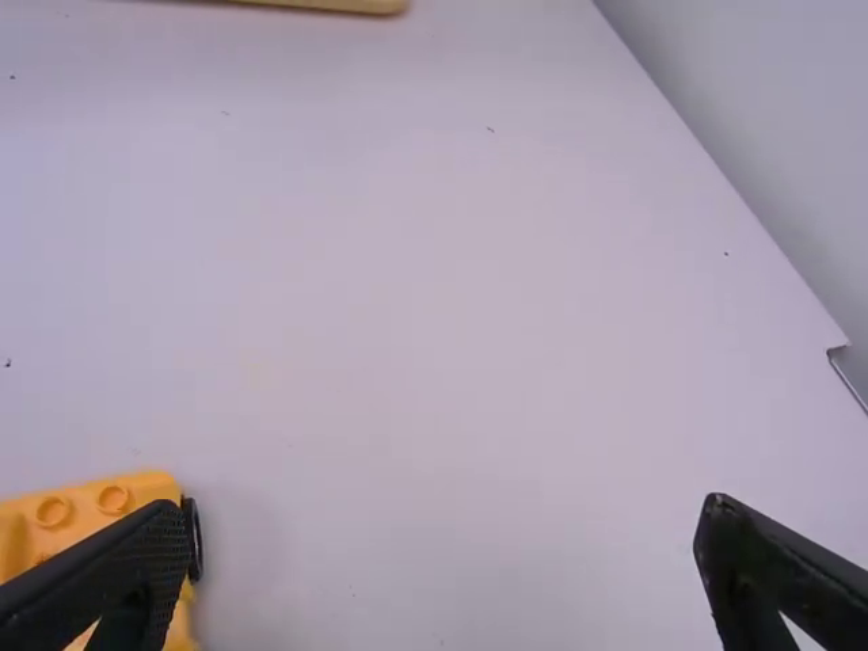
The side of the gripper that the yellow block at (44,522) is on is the left.
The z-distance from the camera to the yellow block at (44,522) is 15.5 centimeters.
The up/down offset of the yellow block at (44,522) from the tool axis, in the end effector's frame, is 4.5 centimeters down.
